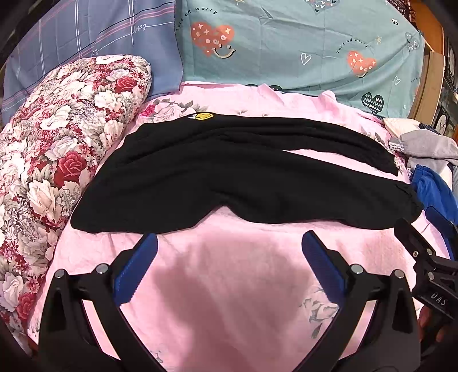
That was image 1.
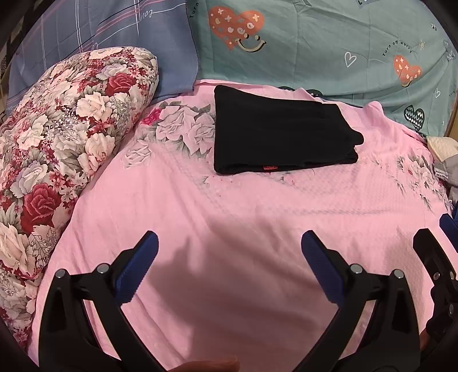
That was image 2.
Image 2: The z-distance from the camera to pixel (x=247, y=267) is 16.8 cm.
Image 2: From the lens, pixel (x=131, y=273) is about 7.1 cm away.
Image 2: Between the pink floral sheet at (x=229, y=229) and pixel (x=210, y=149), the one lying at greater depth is pixel (x=210, y=149).
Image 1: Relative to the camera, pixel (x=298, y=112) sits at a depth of 46.9 cm.
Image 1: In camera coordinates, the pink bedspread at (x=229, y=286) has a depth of 18.6 cm.
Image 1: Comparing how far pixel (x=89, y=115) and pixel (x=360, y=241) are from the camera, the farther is pixel (x=89, y=115).
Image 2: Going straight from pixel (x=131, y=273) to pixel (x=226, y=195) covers 16.8 cm.
